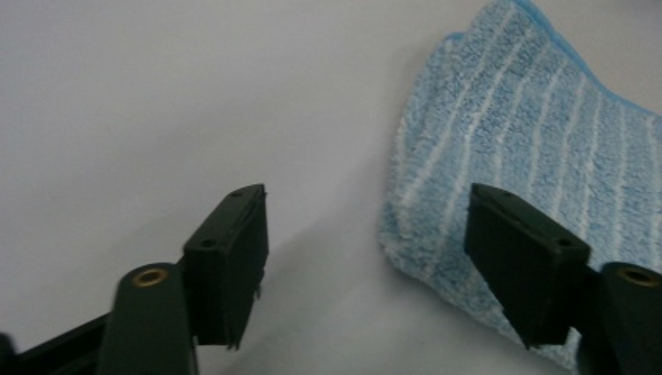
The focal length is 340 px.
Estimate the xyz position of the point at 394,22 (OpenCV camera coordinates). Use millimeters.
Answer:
(40, -105, 216)

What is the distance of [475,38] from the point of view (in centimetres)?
15.6

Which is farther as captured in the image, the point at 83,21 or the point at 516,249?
the point at 83,21

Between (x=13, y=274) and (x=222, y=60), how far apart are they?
0.125 metres

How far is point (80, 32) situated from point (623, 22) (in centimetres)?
36.8

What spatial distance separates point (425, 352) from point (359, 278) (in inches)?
1.32

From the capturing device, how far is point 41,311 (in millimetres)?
108

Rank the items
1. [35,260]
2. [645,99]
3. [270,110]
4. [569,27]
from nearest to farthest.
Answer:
[35,260], [270,110], [645,99], [569,27]

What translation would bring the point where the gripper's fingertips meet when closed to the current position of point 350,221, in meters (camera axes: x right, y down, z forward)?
(-0.002, 0.006, 0.027)

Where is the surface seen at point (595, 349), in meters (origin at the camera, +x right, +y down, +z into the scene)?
(0.049, 0.030, 0.062)

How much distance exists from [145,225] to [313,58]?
0.120 metres

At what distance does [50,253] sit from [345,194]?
11.0 cm

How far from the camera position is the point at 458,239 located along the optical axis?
0.371 ft

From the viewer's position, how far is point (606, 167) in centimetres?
14.9

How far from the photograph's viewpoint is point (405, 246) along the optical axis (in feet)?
0.413

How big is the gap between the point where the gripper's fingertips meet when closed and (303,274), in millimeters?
34

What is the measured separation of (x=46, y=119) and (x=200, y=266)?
0.430 feet

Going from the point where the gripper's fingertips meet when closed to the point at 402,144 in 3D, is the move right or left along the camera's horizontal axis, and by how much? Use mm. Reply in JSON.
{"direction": "right", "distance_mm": 21}

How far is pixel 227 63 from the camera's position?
17.6cm

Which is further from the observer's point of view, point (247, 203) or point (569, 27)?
point (569, 27)

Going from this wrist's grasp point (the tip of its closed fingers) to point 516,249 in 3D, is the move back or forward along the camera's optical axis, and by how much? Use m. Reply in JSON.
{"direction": "back", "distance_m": 0.036}

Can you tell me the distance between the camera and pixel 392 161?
15.1cm

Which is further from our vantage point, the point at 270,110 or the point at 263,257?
the point at 270,110

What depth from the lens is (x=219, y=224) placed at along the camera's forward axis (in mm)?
76

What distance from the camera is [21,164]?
13.2cm

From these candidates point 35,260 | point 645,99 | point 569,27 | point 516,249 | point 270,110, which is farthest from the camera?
point 569,27

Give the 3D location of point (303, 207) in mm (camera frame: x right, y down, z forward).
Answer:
(-11, 8, 140)
